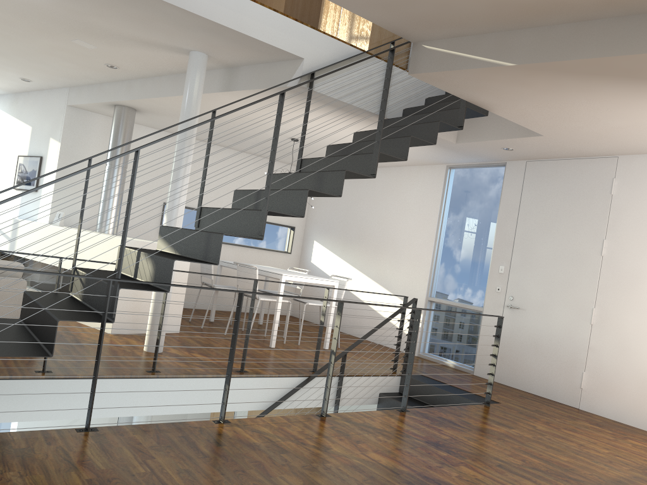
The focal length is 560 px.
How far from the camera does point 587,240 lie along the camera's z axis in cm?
492

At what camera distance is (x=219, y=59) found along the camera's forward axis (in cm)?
454

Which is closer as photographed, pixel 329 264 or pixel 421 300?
pixel 421 300

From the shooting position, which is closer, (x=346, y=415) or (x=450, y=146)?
(x=346, y=415)

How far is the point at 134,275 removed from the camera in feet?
10.6

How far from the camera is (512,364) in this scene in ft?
17.6

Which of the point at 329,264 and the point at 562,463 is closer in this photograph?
the point at 562,463

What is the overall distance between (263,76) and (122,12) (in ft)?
3.66

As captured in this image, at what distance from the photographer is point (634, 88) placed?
128 inches

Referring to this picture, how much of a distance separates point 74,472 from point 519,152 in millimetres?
4539

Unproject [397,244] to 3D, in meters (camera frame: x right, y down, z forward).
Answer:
(0.90, -0.15, 6.79)

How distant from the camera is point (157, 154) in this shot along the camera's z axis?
6.99 meters

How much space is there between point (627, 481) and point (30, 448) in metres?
2.98

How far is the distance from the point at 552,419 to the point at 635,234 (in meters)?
1.68

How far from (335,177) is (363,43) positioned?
1752mm

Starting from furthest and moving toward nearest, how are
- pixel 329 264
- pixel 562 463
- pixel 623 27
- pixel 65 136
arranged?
1. pixel 329 264
2. pixel 65 136
3. pixel 562 463
4. pixel 623 27

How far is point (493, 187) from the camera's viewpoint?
5.87m

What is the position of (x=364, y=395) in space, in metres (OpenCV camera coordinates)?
(0.36, 1.21, 4.89)

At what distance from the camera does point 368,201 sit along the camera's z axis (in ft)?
24.1

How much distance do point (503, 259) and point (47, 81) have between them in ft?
17.2

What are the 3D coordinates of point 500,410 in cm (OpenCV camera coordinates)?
(136, 117, 430)

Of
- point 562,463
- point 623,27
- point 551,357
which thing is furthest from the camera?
point 551,357

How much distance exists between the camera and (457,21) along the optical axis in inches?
126
